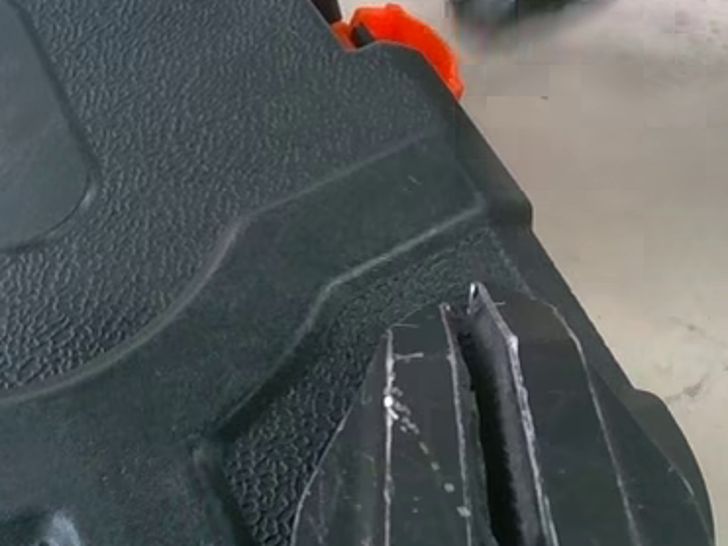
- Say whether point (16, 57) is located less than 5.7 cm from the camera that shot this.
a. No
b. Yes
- a
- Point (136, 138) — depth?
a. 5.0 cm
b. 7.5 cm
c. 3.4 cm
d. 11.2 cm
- d
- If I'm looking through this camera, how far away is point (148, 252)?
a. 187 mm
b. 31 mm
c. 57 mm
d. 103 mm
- d
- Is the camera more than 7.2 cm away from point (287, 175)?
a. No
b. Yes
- b
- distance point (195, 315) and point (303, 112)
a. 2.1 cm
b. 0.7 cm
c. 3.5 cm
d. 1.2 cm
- c
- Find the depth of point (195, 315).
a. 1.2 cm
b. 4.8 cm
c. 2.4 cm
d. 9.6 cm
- d
